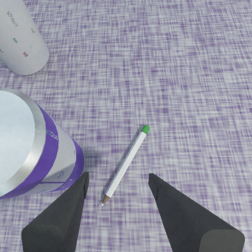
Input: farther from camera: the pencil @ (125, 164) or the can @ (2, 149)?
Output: Looks like the pencil.
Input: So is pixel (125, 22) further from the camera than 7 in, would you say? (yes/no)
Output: yes
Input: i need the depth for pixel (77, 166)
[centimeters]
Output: Its depth is about 16 cm.
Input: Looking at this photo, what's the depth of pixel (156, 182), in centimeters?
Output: Maybe 12 cm.
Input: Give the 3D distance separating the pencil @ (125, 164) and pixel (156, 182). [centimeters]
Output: Around 8 cm.
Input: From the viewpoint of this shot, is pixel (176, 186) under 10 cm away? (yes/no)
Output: no
